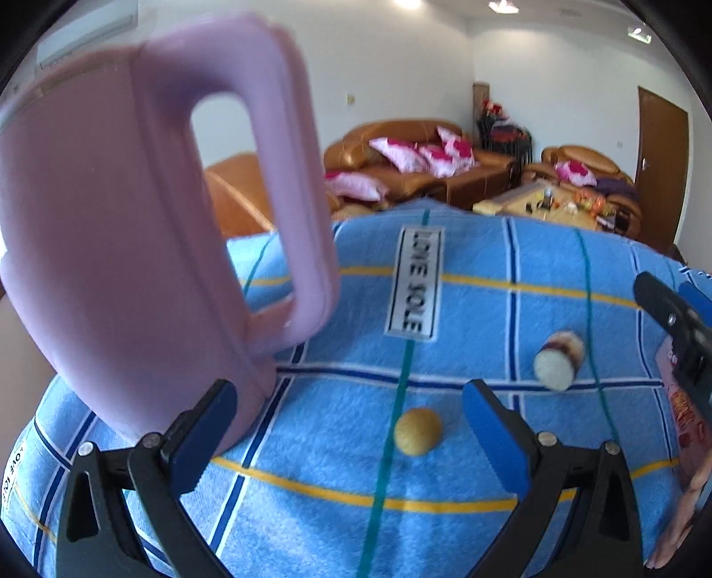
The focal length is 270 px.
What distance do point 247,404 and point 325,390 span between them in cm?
5.1

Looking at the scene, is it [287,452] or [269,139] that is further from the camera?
[287,452]

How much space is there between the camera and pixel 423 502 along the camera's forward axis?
10.6 centimetres

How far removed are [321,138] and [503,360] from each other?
2383 mm

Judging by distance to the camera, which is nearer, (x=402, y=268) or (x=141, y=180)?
(x=141, y=180)

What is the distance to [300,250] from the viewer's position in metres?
0.109

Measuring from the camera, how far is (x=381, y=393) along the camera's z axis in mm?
162

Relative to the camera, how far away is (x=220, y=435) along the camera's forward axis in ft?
0.280

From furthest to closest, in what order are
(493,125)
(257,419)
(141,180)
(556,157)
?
1. (493,125)
2. (556,157)
3. (257,419)
4. (141,180)

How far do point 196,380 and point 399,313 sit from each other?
139 mm

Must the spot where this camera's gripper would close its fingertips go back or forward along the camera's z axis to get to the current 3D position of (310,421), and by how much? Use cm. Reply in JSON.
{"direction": "forward", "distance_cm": 2.3}

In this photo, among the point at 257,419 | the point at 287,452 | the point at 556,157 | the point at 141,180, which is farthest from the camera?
the point at 556,157

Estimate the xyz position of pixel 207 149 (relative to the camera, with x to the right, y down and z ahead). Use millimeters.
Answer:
(-990, -1094, 1505)

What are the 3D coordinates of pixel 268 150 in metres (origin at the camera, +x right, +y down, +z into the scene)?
(-0.028, -0.054, 0.081)

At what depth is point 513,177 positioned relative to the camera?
2539mm

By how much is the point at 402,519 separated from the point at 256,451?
0.303ft

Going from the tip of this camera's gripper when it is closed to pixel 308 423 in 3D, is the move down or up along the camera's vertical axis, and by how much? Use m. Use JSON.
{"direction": "down", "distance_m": 0.037}

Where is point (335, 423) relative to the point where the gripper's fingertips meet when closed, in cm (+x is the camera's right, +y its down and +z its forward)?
(-0.7, 3.6, 2.0)

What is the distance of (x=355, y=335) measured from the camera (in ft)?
0.625

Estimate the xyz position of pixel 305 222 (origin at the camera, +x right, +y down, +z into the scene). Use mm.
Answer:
(-16, -31, 100)

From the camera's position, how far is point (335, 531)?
3.87 inches

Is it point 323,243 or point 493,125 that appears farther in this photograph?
point 493,125

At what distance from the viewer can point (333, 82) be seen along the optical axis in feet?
5.858

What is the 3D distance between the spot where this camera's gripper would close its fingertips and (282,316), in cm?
4.4

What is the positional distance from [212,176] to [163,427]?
39.39 inches

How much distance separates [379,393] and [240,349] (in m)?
0.087

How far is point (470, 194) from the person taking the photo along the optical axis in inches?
77.57
